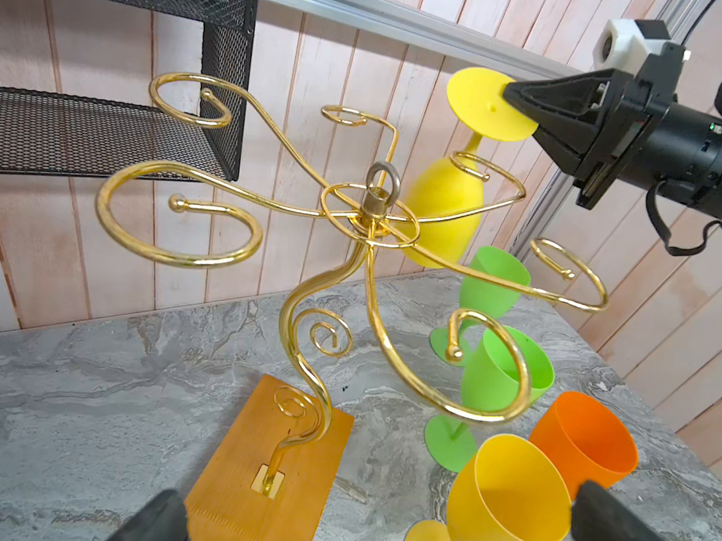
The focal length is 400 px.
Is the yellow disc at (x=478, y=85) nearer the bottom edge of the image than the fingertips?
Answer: no
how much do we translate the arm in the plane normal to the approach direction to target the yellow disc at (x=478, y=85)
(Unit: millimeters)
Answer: right 75 / up 74
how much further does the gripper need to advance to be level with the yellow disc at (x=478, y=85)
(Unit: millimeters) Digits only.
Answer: 267
